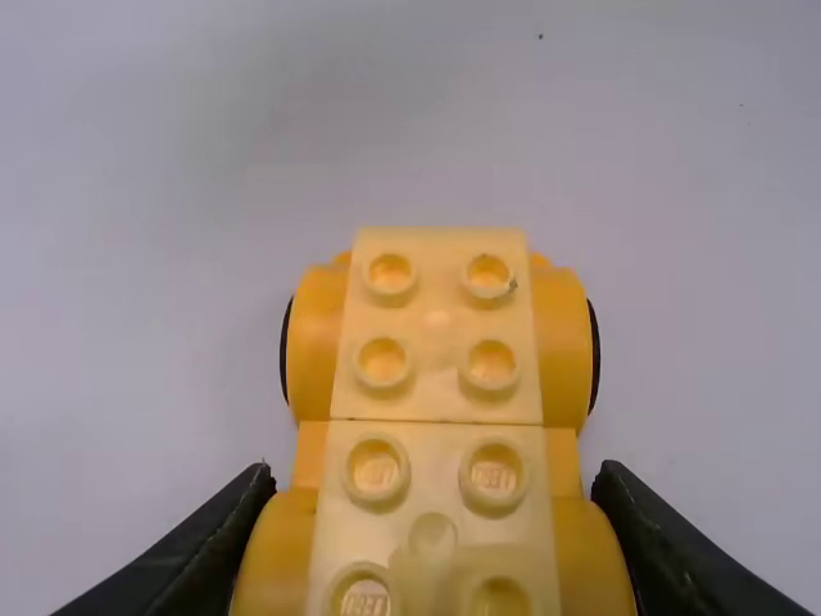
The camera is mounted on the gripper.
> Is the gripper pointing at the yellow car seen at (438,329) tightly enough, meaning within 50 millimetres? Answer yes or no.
Yes.
